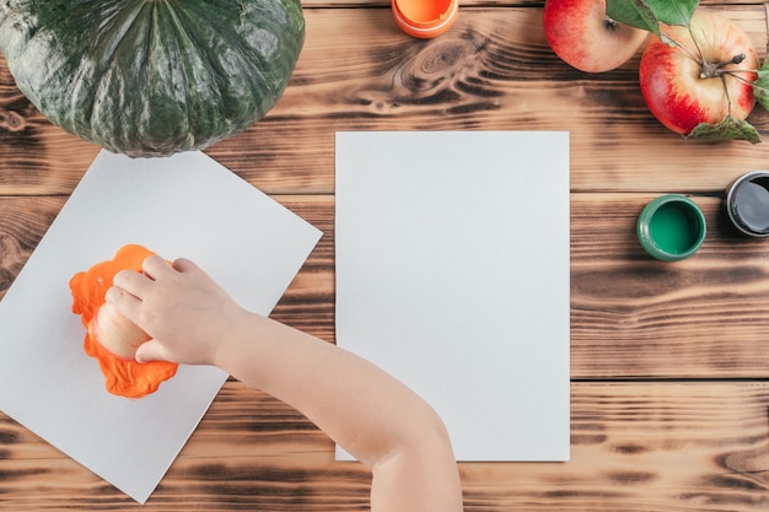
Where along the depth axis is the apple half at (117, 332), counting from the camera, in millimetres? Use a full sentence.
The range from the camera to the apple half at (117, 332) is 685 mm.
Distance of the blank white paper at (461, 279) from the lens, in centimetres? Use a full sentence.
Along the camera's viewing axis, the blank white paper at (461, 279) is 72.4 cm out.
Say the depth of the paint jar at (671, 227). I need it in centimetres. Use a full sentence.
The depth of the paint jar at (671, 227) is 71.5 cm.
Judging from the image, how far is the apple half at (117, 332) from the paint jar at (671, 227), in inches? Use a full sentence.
The 3D distance between the apple half at (117, 332) and the paint jar at (671, 227) comes to 13.7 in.
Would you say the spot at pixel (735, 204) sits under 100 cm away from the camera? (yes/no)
yes
